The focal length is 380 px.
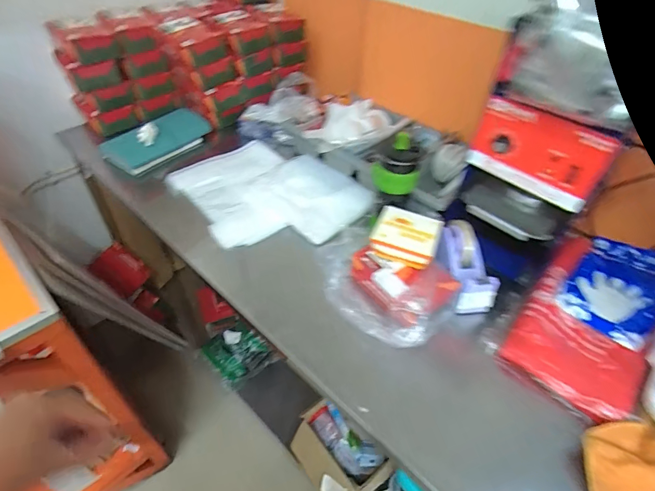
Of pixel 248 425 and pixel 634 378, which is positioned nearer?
pixel 634 378

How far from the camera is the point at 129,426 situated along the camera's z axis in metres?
1.16

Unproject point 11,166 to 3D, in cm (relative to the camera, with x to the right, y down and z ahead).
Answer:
(-95.8, -24.1, 116.3)

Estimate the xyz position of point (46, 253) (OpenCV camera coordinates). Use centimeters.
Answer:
(-69.5, 1.9, 94.6)

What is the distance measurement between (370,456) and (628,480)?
67.3cm

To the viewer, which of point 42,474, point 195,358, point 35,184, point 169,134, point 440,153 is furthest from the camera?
point 195,358

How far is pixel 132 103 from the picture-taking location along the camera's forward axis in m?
1.14

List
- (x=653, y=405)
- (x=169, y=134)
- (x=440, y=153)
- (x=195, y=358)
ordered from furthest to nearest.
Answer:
(x=195, y=358) > (x=169, y=134) > (x=440, y=153) > (x=653, y=405)

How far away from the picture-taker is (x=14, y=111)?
111.0 centimetres

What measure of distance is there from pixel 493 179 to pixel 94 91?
3.643ft

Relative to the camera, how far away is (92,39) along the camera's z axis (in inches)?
40.14

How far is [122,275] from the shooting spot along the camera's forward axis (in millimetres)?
1424

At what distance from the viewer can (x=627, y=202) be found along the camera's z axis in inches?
35.16

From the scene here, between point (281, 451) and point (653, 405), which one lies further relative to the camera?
point (281, 451)

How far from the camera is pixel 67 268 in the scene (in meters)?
0.98

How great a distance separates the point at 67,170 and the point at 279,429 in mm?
1316

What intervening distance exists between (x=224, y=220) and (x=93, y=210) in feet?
2.64

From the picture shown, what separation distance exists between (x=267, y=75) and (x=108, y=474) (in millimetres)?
1261

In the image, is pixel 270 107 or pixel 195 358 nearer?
pixel 270 107

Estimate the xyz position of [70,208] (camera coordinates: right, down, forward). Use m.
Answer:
(-0.919, -0.133, 1.370)

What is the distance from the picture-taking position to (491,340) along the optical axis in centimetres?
65.9

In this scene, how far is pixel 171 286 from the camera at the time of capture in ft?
5.28

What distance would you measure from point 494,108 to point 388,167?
0.20m
